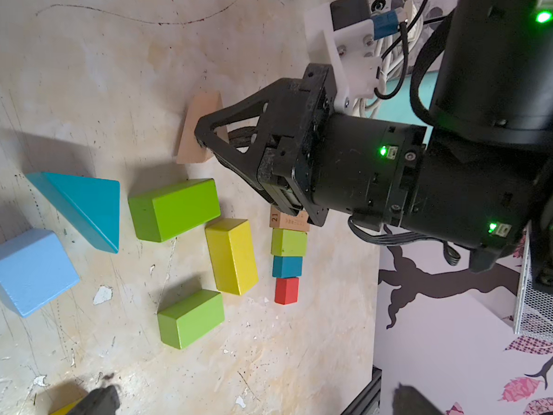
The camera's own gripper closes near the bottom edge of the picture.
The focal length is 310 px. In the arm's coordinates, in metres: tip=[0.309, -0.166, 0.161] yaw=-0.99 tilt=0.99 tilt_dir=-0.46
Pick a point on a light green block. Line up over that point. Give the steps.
Light green block: at (195, 316)
Spot straight below the gripper: (50, 316)
Gap right in the picture ~ 0.094 m
Gap up in the picture ~ -0.017 m
Picture right, in the arm's axes = (cos(yaw), sin(yaw)) = (cos(-0.99), sin(-0.99)) = (0.549, -0.836)
Picture up, in the arm's axes = (-sin(yaw), cos(yaw)) = (0.836, 0.549)
Move = gap right * picture right + gap up * picture up = 0.094 * (0.549, -0.836) + (-0.017) * (0.836, 0.549) = (0.037, -0.088) m
Target = tip + move = (0.309, -0.166) + (0.037, -0.088) = (0.346, -0.254) m
Length of the move = sqrt(0.037**2 + (-0.088)**2) = 0.095 m
Lined up to begin with (within 0.02 m)? 0.095 >= 0.02, so no
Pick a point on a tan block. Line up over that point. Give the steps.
Tan block: at (185, 157)
Spot straight below the gripper: (50, 316)
Gap right in the picture ~ 0.095 m
Gap up in the picture ~ 0.101 m
Picture right, in the arm's axes = (cos(yaw), sin(yaw)) = (cos(-0.99), sin(-0.99)) = (0.549, -0.836)
Picture up, in the arm's axes = (-sin(yaw), cos(yaw)) = (0.836, 0.549)
Move = gap right * picture right + gap up * picture up = 0.095 * (0.549, -0.836) + 0.101 * (0.836, 0.549) = (0.137, -0.024) m
Target = tip + move = (0.309, -0.166) + (0.137, -0.024) = (0.446, -0.190) m
Length of the move = sqrt(0.137**2 + (-0.024)**2) = 0.139 m
Lined up to begin with (within 0.02 m)? 0.139 >= 0.02, so no
